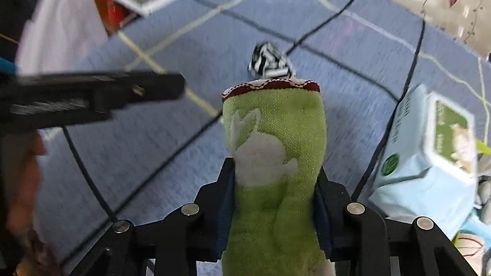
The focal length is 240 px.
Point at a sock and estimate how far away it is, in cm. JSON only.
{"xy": [268, 63], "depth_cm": 27.1}
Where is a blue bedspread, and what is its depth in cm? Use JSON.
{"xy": [155, 149], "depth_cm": 21.9}
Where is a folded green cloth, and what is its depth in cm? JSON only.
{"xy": [274, 160], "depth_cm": 9.9}
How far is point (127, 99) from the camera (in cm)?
11.3
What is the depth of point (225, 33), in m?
0.342
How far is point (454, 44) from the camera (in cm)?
39.0
